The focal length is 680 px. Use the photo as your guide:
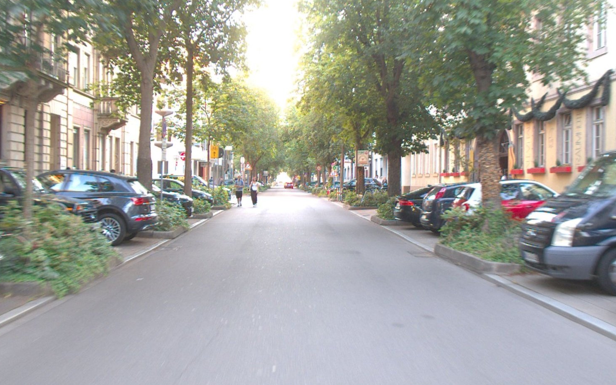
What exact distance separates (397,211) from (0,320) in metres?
15.7

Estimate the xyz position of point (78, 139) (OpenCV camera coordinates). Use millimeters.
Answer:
(-10900, -2400, 31828)

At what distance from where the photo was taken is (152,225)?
16411 mm

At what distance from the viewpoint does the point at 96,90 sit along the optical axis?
112 feet

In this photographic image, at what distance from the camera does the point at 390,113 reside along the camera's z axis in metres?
25.1

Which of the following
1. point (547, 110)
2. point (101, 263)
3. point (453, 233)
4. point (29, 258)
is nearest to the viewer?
point (29, 258)

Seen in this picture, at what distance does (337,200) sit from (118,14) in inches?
1431

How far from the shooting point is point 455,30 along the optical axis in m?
12.9

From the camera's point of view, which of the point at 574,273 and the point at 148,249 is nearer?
the point at 574,273

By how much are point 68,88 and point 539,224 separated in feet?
81.2

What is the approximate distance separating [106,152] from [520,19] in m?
28.7

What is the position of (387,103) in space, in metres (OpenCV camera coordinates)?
(2.85, -3.07, 24.41)

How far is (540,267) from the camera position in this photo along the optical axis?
985 centimetres

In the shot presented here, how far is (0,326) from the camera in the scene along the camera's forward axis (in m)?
7.40

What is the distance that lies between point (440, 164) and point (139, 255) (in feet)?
101

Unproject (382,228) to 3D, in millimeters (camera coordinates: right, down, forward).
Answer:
(2597, 1177, 23557)

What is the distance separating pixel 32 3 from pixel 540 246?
7.42 meters

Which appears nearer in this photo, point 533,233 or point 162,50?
point 533,233

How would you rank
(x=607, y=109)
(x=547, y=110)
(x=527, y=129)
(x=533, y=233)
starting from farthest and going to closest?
(x=527, y=129) > (x=547, y=110) > (x=607, y=109) > (x=533, y=233)

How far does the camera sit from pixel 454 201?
17.3 metres

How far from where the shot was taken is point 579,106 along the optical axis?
75.4ft

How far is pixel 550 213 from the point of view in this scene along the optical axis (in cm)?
980

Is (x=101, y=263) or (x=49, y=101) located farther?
(x=49, y=101)
